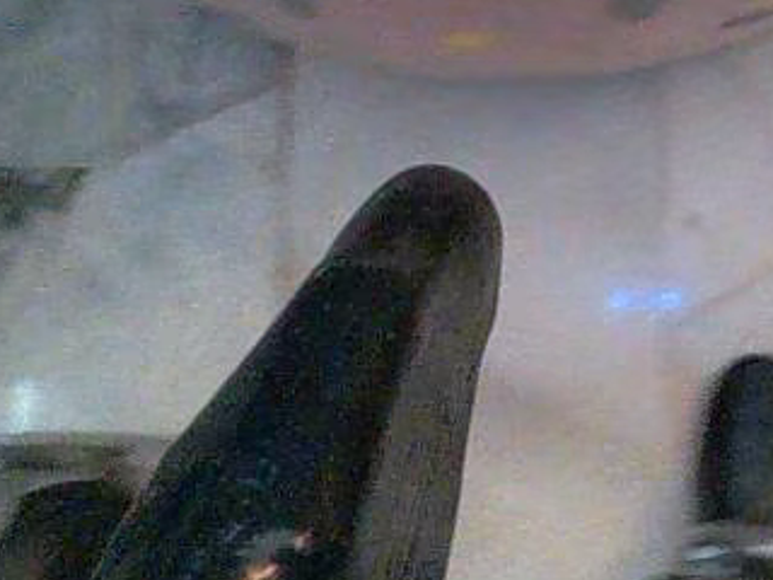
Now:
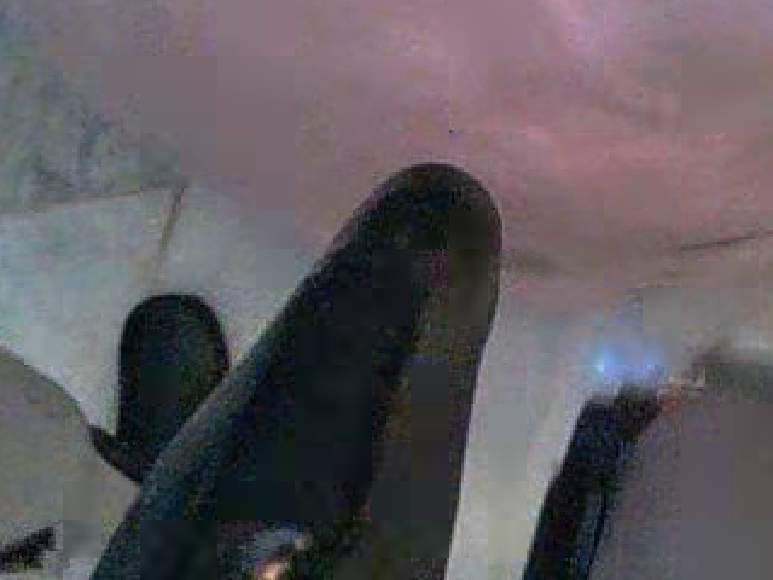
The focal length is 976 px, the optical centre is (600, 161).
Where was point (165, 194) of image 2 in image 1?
[275, 96]
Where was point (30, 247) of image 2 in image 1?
[163, 177]
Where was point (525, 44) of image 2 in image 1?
out of view
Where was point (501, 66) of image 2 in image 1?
out of view
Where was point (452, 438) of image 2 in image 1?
on the gripper
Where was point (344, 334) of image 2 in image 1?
on the gripper
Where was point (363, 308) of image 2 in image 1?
on the gripper
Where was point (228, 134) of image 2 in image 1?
out of view
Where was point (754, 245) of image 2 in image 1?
out of view
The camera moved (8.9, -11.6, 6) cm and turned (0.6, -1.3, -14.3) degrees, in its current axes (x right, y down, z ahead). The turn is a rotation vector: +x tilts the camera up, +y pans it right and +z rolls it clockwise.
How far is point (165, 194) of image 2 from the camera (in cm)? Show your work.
Match in image 1: (275, 96)
Lens distortion: small
Corrected for the turn = (275, 96) rotated by (-0.6, 1.3, 14.3) degrees = (324, 32)
Disparity in y = 32 - 194 = -162 px
Pixels from centre = 32 - 161 = -129 px
Depth = (focal length * move down - pixels from centre * move ahead) / disparity = (976 * (-11.6) - (-129) * 6) / (-162) = (-11321.6 - (-774)) / (-162) = -10547.6 / (-162) = 65.1 cm
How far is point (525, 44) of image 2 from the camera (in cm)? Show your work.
Match in image 1: out of view, so can't triangulate
Estimated depth ≈ 30.9 cm
